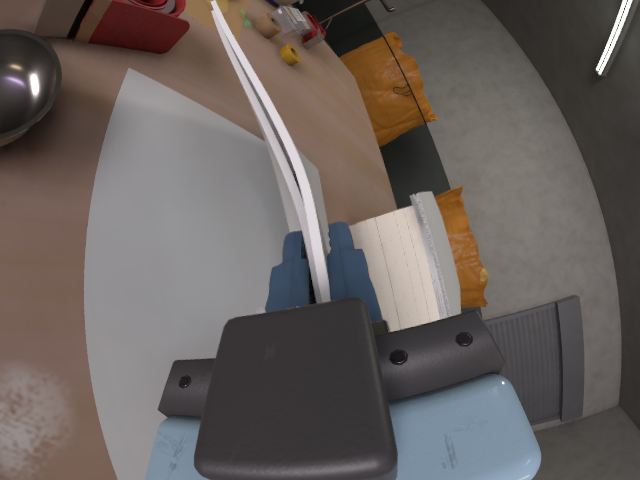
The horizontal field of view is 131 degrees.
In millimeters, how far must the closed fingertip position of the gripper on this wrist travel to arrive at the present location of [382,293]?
444

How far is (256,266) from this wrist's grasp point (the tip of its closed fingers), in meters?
0.19

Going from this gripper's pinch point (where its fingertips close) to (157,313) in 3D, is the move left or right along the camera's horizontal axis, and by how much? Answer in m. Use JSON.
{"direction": "left", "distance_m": 0.140}

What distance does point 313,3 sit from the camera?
347.9 cm

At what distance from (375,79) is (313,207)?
1.74 meters

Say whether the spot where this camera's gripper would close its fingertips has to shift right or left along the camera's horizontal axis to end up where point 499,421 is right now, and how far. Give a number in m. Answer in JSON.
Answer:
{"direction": "right", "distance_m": 0.037}

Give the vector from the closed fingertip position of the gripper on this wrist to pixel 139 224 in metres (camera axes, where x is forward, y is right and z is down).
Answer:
(0.054, -0.160, -0.018)

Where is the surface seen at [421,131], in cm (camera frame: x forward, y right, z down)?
(358.5, 143.8, -153.8)

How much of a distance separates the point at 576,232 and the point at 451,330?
3951 millimetres

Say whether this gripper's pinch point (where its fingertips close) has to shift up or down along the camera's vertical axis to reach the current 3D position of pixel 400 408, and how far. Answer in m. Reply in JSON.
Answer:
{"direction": "down", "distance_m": 0.032}

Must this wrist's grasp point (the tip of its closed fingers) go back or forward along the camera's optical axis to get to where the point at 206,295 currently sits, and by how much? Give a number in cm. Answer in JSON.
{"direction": "forward", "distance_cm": 10.0}

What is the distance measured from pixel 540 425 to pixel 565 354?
1150 mm

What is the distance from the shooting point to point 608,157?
5.809 feet

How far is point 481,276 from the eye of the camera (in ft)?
4.86

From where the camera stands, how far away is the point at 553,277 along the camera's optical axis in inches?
101.68

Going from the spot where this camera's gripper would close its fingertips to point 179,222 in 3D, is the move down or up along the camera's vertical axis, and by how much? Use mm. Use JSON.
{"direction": "up", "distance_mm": 21}

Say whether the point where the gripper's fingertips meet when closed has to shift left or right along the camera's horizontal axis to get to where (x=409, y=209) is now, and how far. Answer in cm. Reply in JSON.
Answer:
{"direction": "right", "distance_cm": 18.1}

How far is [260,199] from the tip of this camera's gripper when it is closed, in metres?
0.24

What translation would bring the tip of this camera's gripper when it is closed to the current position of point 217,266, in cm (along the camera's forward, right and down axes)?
(12.3, -10.9, 2.4)

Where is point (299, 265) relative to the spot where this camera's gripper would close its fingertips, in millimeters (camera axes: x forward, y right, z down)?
(-34, -10, 7)
